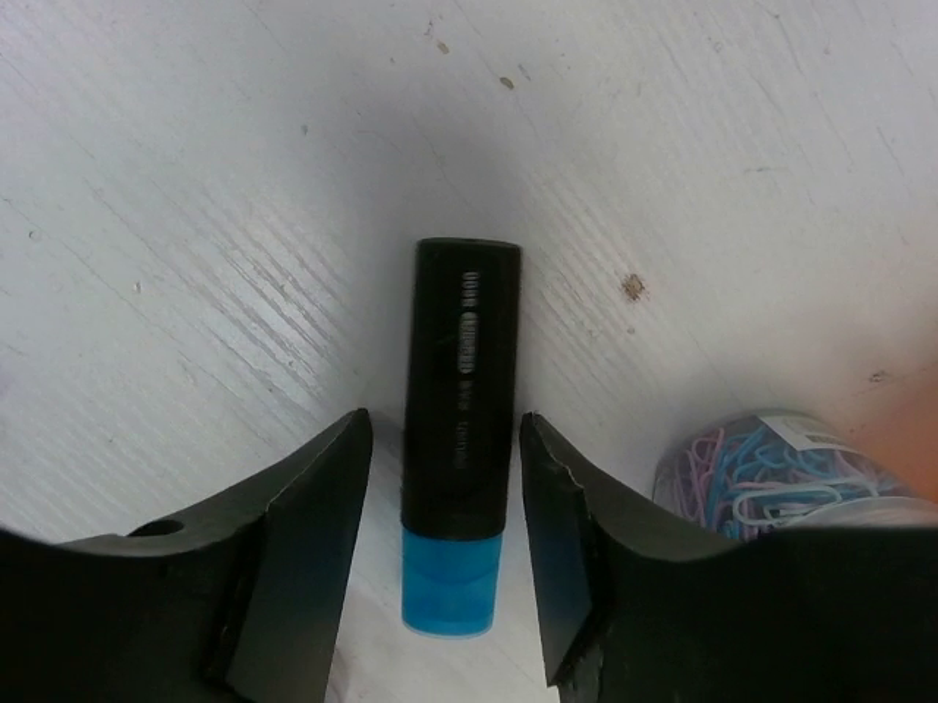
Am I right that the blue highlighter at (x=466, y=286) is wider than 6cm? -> No
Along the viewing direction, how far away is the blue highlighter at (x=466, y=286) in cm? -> 12.8cm
